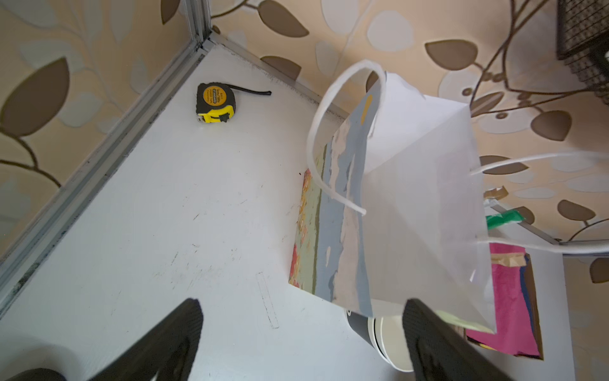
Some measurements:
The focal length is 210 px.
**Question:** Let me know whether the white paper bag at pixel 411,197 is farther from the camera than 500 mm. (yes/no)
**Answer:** no

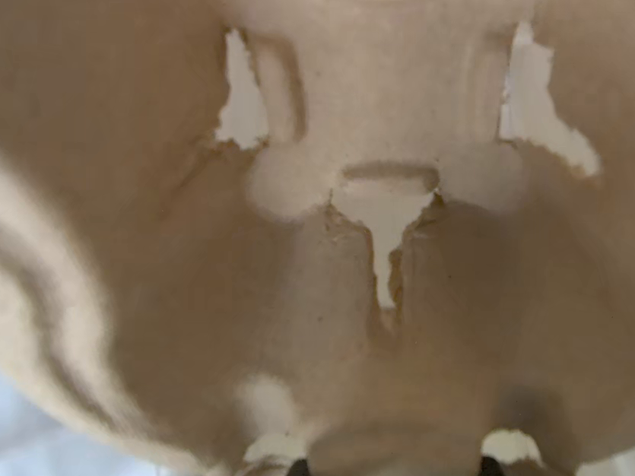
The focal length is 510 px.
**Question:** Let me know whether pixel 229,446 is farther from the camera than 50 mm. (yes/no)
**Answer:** yes

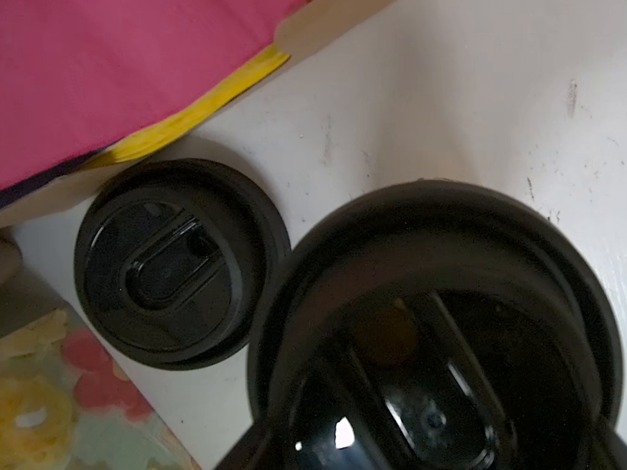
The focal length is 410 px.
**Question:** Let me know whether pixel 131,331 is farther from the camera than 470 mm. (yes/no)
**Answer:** no

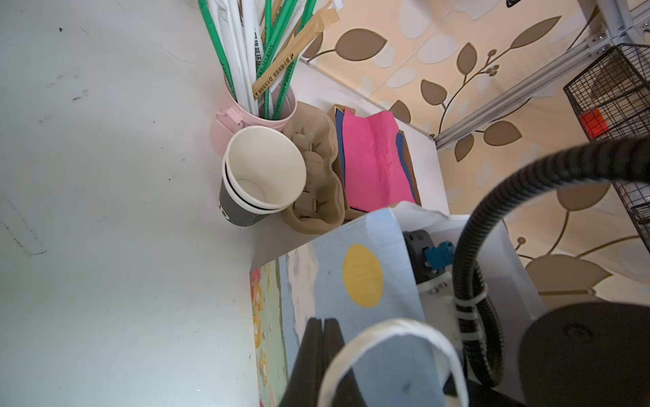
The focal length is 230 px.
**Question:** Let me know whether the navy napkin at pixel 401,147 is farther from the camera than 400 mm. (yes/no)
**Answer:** yes

